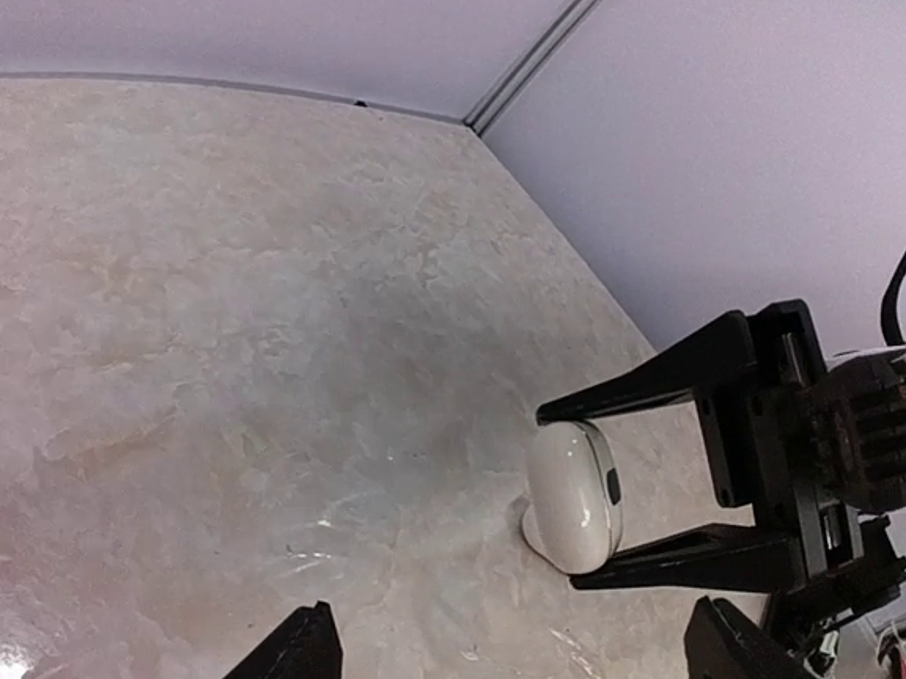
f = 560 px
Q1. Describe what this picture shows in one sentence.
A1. A black robotic gripper reaching in from the right holds a small, glossy, rounded white object over a marbled surface bordered by plain grey panels.

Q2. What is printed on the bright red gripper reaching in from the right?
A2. The gripper is black, not red.

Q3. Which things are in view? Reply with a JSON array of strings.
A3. ["black robotic gripper", "small rounded white object", "marbled tabletop", "plain grey panels", "black fingertips at the bottom edge"]

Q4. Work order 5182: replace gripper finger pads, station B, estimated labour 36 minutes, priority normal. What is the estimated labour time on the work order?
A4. The estimated labour time is 36 minutes.

Q5. I'm wondering whether the charging case at pixel [574, 497] is less wide than 4 cm.
A5. yes

